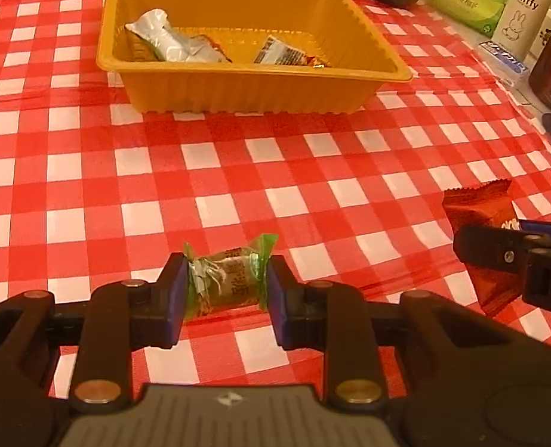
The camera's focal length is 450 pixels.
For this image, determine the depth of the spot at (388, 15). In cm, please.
about 60.4 cm
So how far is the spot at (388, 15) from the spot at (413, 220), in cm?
about 39.7 cm
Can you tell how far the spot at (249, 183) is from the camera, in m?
about 0.346 m
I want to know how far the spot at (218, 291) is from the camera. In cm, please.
about 14.6 cm
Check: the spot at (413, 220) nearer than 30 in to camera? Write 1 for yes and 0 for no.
1
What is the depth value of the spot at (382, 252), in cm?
about 33.2 cm
